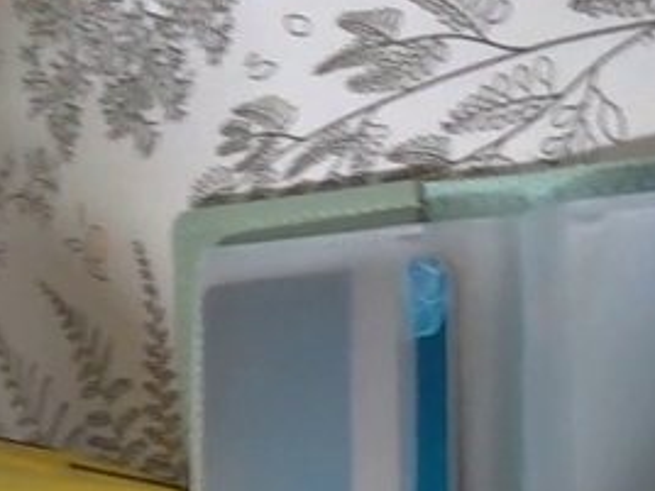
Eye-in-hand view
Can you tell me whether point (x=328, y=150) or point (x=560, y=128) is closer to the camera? Point (x=560, y=128), by the look of it.
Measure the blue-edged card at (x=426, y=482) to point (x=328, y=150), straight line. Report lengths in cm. Roughly 5.2 cm in a straight line.
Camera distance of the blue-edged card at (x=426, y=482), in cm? Roughly 11.4 cm.
